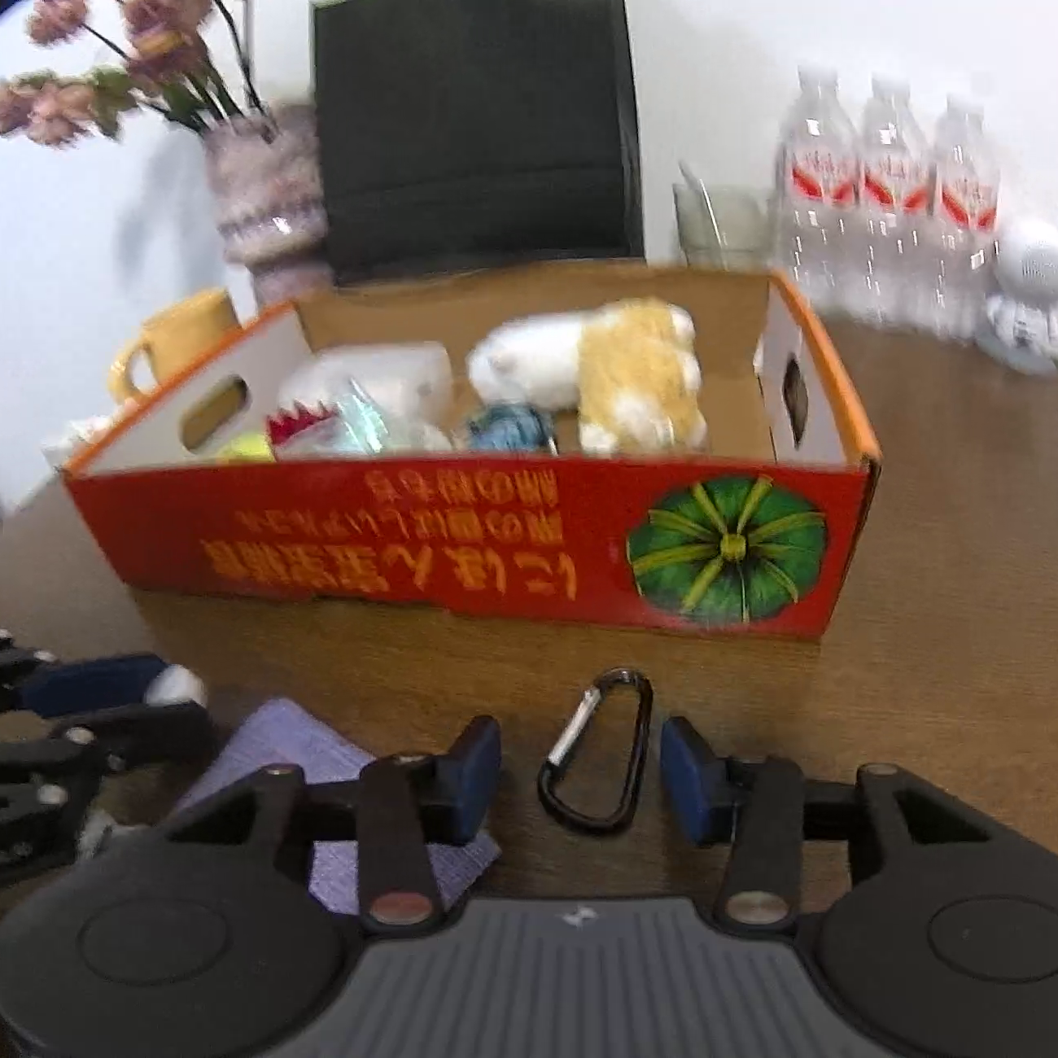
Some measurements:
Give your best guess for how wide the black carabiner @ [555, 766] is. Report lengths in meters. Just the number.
0.026
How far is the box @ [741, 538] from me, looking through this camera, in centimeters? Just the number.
16.7
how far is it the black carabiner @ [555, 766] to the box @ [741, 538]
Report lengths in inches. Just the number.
3.3
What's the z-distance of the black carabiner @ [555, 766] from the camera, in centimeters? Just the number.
16.7
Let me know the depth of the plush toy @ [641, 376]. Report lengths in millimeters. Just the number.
249
